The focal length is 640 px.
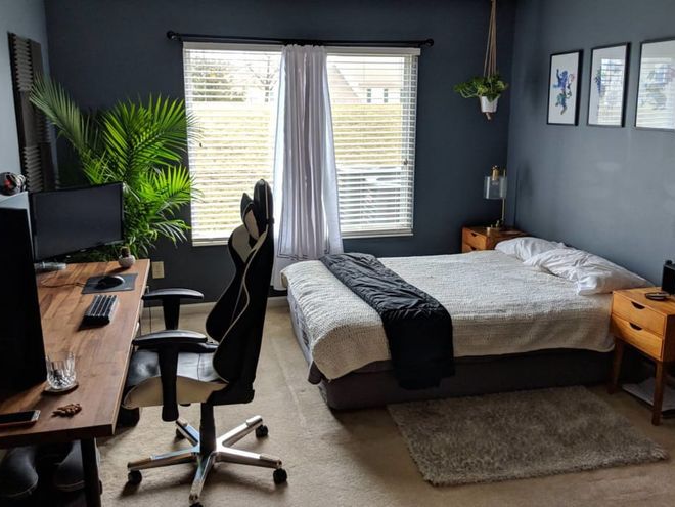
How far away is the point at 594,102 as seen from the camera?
4308 mm

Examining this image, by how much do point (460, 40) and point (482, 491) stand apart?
3.63 meters

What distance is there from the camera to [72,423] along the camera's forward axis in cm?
182

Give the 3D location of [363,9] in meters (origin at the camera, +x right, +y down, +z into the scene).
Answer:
(0.20, -1.84, 4.88)

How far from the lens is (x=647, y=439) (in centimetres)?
309

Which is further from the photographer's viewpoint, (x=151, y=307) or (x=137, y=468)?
(x=151, y=307)

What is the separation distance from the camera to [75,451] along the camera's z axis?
2.33 m

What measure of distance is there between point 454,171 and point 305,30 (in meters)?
1.65

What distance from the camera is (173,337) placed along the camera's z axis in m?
2.36

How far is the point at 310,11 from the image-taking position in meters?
4.78

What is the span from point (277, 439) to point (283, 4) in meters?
3.15

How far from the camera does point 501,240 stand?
501 cm

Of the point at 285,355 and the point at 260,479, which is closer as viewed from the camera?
the point at 260,479

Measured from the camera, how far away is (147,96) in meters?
4.60

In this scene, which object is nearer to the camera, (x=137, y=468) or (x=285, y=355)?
(x=137, y=468)

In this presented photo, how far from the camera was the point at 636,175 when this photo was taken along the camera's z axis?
13.1 ft

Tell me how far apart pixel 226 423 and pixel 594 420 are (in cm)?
187

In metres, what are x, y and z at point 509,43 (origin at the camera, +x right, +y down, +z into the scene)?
(1.40, -1.70, 5.23)

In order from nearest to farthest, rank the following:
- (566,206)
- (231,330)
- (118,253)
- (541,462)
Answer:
(231,330), (541,462), (118,253), (566,206)

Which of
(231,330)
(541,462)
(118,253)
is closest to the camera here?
(231,330)

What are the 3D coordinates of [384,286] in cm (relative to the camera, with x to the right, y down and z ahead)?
(27, 19, 375)

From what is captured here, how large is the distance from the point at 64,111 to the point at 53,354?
86.7 inches

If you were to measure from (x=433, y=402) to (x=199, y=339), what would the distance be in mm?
1552
